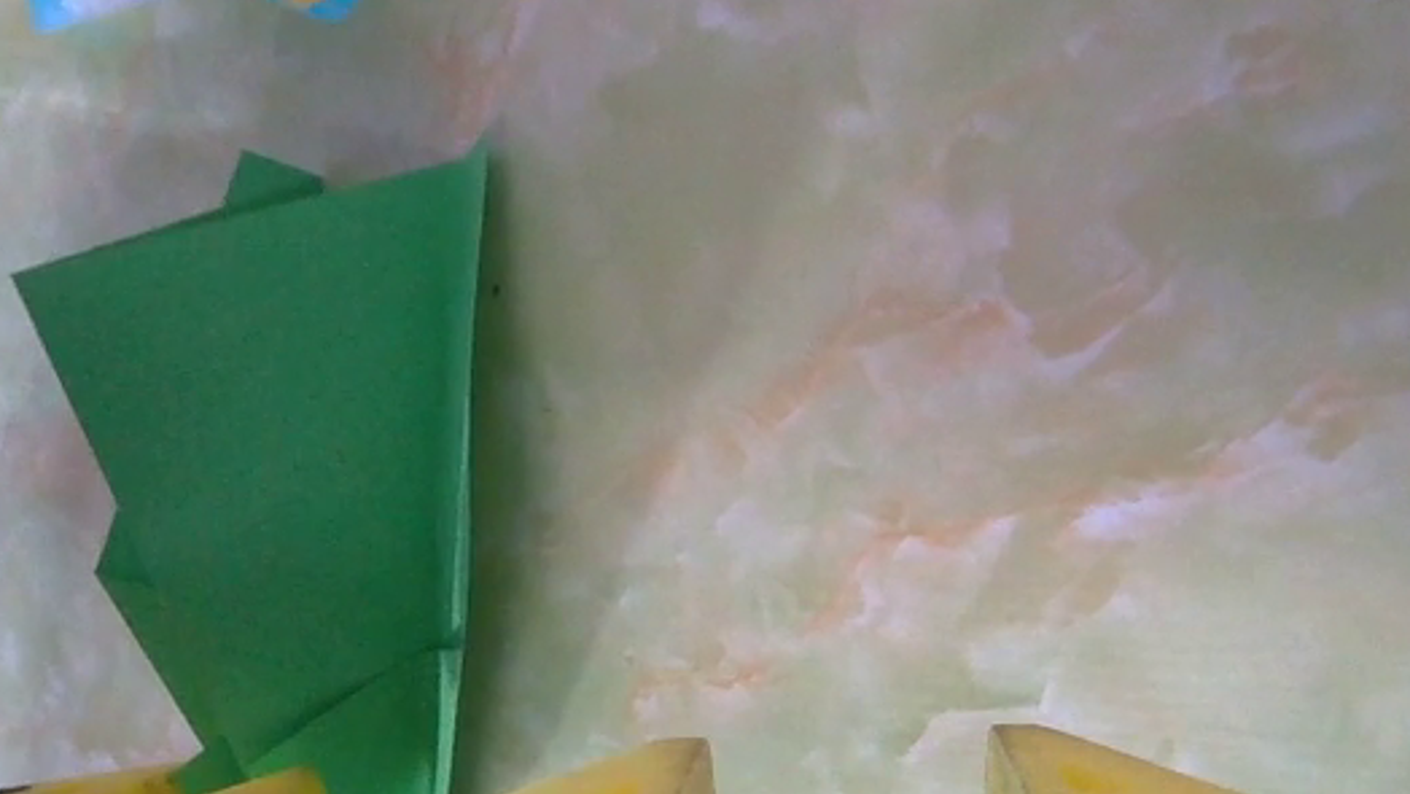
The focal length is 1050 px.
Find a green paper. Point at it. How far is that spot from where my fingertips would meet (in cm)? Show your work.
Where the fingertips would meet: pixel (847, 781), depth ≈ 9.3 cm
Green paper: pixel (262, 356), depth ≈ 20.1 cm
Ahead = object depth - fingertip depth = 20.1 - 9.3 = 10.8 cm
Right of the fingertips ≈ -11.1 cm
Down from the fingertips ≈ -3.9 cm
Total distance = sqrt(ahead^2 + right^2 + down^2) = sqrt(10.8^2 + (-11.1)^2 + (-3.9)^2) = 16.0 cm
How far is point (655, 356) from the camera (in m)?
0.197
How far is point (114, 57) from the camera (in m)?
0.295
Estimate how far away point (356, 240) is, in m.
0.207
